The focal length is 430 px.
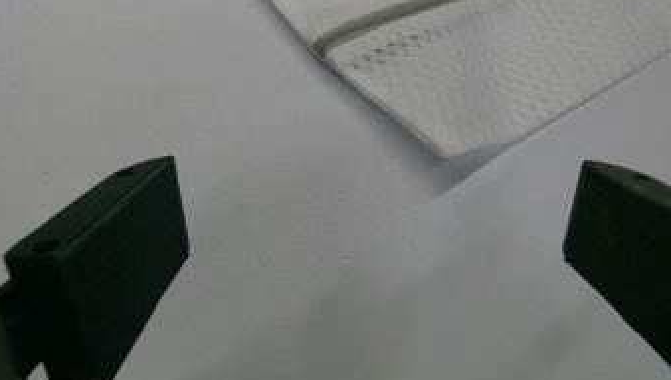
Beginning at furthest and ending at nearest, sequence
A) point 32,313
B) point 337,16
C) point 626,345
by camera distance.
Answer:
point 337,16 → point 626,345 → point 32,313

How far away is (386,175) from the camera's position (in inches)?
6.55

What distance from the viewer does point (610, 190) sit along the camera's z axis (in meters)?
0.082

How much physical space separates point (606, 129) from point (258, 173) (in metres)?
0.143

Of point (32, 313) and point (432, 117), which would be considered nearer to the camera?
point (32, 313)

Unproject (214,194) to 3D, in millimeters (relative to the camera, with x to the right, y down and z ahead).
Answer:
(-46, 2, 166)

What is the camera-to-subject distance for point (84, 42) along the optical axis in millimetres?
228

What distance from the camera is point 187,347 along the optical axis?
13.3 cm

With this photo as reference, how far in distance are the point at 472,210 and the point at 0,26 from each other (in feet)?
0.881

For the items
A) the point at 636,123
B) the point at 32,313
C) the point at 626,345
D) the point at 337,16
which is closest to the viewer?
the point at 32,313

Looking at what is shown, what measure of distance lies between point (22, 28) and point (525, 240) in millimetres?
276

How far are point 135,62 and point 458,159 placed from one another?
0.538 ft

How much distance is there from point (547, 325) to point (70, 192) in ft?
0.585

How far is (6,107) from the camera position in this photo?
20.2 centimetres

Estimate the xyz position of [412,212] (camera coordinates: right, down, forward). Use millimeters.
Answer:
(28, 8, 156)

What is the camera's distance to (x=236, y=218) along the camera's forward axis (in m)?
0.159

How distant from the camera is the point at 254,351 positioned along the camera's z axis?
0.131 m

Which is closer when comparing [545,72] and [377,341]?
[377,341]

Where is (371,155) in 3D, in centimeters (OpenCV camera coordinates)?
(1.4, -1.4, 17.2)

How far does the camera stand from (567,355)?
0.125 metres

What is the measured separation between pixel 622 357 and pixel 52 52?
0.918 ft

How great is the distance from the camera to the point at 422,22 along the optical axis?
20.6 centimetres

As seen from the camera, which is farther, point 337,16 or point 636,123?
point 337,16
